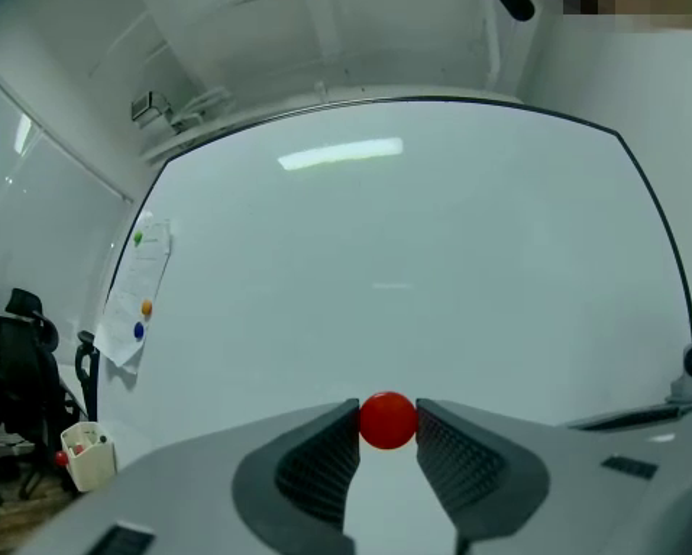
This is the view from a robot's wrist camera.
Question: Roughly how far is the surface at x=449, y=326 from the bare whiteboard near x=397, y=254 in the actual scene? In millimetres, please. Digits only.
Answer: 100

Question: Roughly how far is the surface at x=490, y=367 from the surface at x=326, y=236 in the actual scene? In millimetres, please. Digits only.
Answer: 241

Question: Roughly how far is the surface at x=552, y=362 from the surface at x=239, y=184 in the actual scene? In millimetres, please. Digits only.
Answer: 523

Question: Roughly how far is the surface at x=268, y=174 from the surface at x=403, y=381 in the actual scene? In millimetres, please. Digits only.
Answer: 372

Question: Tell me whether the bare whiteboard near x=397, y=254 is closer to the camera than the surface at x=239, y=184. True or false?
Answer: true

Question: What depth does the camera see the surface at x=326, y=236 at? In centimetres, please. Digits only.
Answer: 27.8

